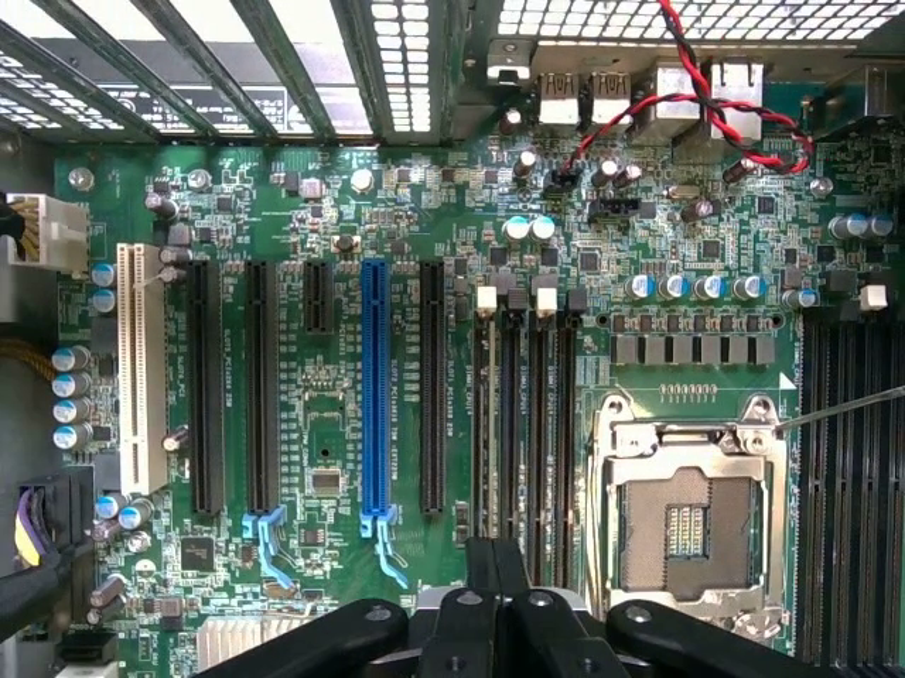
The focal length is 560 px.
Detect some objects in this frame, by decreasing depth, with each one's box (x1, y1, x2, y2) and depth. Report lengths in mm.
1. black RAM slot: [796, 318, 905, 675], 210 mm
2. black PCIe slot: [553, 315, 577, 588], 207 mm
3. black PCIe slot: [471, 316, 492, 537], 207 mm
4. black PCIe slot: [526, 316, 550, 586], 204 mm
5. black PCIe slot: [499, 312, 522, 538], 204 mm
6. black PCIe slot: [420, 261, 447, 514], 202 mm
7. green motherboard: [57, 134, 904, 678], 199 mm
8. blue PCIe slot: [361, 260, 407, 588], 197 mm
9. black RAM slot: [303, 261, 334, 335], 197 mm
10. black PCIe slot: [187, 261, 225, 514], 197 mm
11. blue silver capacitor: [95, 493, 129, 520], 196 mm
12. blue silver capacitor: [117, 497, 154, 530], 196 mm
13. black PCIe slot: [245, 261, 280, 513], 195 mm
14. blue silver capacitor: [51, 346, 90, 373], 194 mm
15. blue silver capacitor: [90, 290, 116, 315], 194 mm
16. blue silver capacitor: [90, 263, 116, 288], 193 mm
17. blue silver capacitor: [52, 398, 90, 424], 193 mm
18. blue silver capacitor: [51, 373, 92, 398], 192 mm
19. white PCI slot: [117, 243, 168, 494], 187 mm

